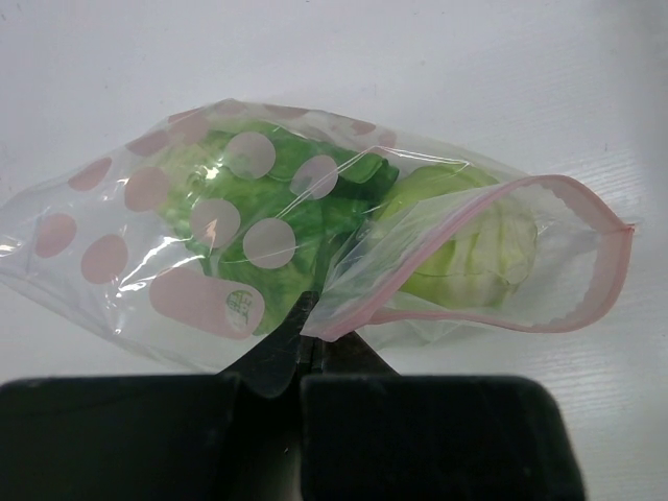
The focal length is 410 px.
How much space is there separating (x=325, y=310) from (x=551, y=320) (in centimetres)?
21.4

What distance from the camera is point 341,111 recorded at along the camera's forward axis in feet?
1.020

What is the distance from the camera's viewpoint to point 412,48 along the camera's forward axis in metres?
0.302

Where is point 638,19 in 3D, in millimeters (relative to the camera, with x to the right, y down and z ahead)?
(202, -159, 272)

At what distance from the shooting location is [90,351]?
1.130 ft

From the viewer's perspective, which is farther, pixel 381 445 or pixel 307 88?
pixel 307 88

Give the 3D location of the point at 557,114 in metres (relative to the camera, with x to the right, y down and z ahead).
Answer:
(0.152, -0.098, 0.279)

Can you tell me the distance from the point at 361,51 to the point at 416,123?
0.072m

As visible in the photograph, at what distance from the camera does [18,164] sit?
371 millimetres

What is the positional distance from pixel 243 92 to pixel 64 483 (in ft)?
1.112

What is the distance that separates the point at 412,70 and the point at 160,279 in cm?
23.1

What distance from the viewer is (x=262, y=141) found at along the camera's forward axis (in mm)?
242

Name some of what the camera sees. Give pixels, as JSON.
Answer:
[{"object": "clear zip-top bag", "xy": [210, 240]}]

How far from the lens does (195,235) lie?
243 mm

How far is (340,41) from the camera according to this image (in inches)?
12.37

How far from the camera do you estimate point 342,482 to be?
0.029 m

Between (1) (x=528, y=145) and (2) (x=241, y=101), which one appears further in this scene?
(2) (x=241, y=101)

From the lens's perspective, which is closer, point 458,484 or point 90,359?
point 458,484
